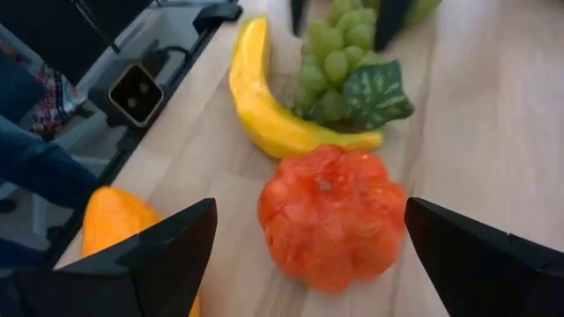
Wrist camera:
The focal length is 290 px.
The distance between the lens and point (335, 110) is 0.20 m.
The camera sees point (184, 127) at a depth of 0.26 m.
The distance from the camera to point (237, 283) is 0.18 m.
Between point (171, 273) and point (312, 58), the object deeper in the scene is point (312, 58).
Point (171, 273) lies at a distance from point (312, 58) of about 0.17 m.
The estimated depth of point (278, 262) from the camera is 0.14 m.
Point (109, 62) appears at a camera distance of 1.87 m.
